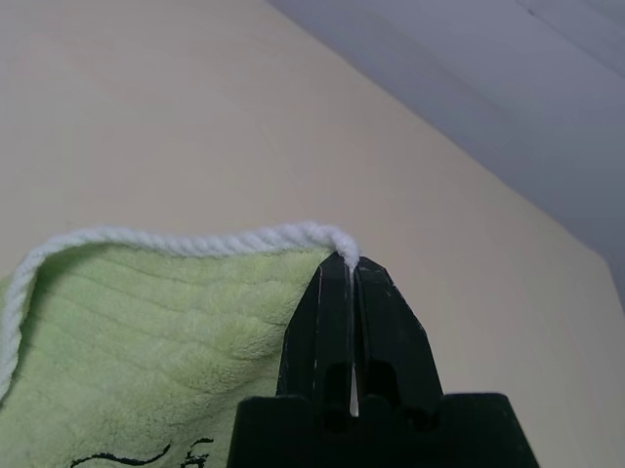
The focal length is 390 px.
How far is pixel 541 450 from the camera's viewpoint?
423 millimetres

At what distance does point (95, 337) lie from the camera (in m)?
0.17

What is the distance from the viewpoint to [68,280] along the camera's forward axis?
18.2 cm

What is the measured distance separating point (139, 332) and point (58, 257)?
60mm

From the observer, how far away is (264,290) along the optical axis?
0.468 ft

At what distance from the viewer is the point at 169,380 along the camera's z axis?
148mm

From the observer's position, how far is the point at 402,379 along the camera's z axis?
0.08 metres

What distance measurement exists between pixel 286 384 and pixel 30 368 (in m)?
0.15

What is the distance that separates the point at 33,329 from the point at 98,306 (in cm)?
3.4

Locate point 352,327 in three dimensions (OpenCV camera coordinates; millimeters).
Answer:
(11, 22, 91)

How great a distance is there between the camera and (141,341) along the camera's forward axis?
0.533ft

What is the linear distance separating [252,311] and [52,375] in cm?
10.1

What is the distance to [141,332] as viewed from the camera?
16.5cm

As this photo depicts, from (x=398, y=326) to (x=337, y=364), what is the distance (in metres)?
0.02

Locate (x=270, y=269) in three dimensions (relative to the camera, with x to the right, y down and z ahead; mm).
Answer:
(-14, 13, 146)

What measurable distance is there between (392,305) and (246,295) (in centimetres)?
6.8

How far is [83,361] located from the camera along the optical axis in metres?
0.17

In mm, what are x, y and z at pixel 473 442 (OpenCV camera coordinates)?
(27, 34, 63)
